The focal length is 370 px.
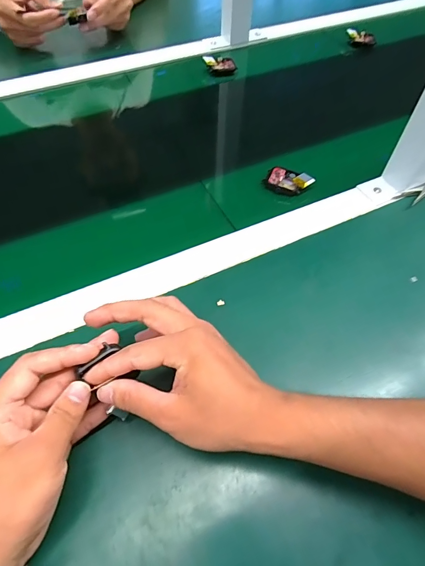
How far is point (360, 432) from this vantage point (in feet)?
0.779

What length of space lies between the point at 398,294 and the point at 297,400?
19.7cm

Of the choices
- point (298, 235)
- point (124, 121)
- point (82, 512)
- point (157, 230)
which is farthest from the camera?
point (124, 121)

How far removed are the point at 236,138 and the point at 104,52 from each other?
306mm

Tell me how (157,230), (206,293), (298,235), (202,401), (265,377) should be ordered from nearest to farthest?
(202,401) < (265,377) < (206,293) < (298,235) < (157,230)

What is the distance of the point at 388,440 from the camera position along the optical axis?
0.773ft

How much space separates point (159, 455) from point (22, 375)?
0.119 m

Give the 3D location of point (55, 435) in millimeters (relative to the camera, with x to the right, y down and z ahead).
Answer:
(-99, 96, 230)

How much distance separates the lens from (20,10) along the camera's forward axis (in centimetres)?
56.5

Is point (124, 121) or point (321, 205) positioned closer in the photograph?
point (321, 205)

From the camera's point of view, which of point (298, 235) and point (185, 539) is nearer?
point (185, 539)

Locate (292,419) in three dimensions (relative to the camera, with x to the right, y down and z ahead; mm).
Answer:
(53, 90, 242)

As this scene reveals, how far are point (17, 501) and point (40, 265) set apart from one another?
688 millimetres

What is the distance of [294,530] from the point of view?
0.263 m

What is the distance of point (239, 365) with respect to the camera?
0.837 feet

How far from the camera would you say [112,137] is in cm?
102.7

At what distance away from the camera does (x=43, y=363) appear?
239 mm

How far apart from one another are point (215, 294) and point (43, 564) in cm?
24.4

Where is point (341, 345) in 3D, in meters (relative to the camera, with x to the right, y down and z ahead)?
(0.123, 0.060, 0.350)

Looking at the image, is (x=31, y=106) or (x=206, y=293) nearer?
(x=206, y=293)

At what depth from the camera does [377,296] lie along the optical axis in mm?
381

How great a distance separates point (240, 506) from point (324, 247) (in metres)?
0.273

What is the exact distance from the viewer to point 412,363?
0.337m
